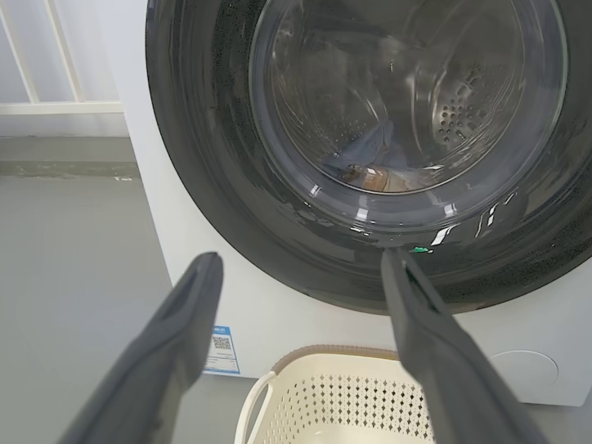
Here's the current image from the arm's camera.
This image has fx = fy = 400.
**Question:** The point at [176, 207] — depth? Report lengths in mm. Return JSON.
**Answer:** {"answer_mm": 468}

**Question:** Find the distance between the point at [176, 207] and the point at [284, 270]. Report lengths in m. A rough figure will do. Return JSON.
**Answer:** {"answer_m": 0.15}

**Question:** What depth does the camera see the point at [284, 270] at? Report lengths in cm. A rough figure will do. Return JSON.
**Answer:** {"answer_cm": 45}

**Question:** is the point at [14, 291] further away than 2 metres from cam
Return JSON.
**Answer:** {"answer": false}

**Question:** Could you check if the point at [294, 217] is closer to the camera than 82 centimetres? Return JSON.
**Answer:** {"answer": true}

